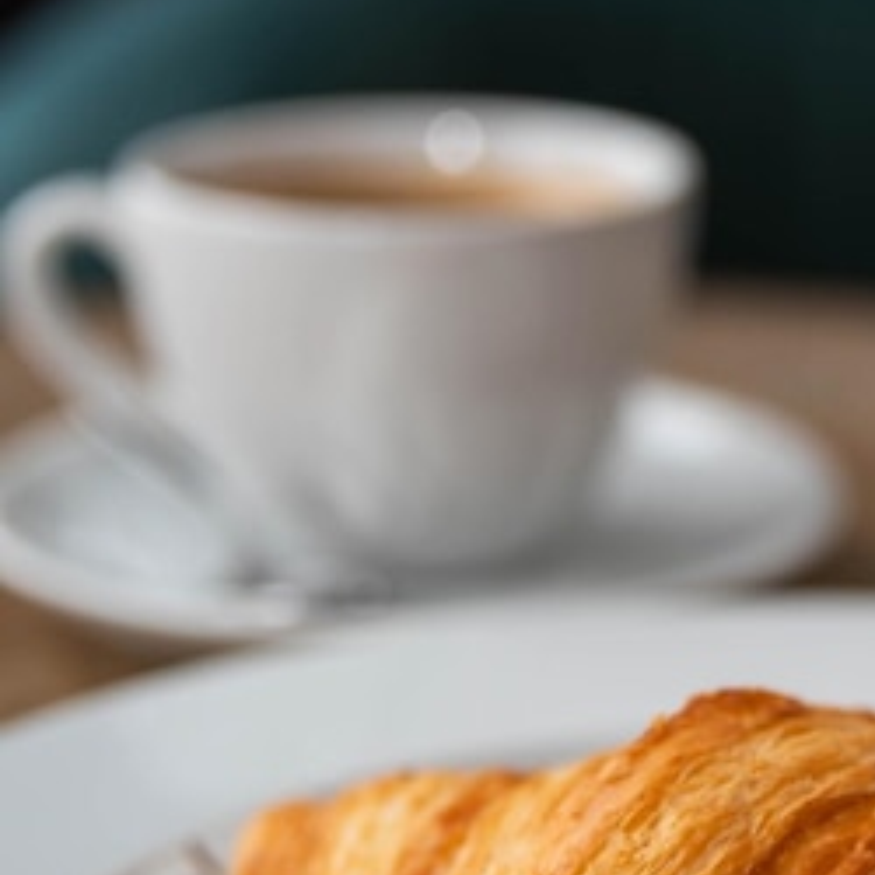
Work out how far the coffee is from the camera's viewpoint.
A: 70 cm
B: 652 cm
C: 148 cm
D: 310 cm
A
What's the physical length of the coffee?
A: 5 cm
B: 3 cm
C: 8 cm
C
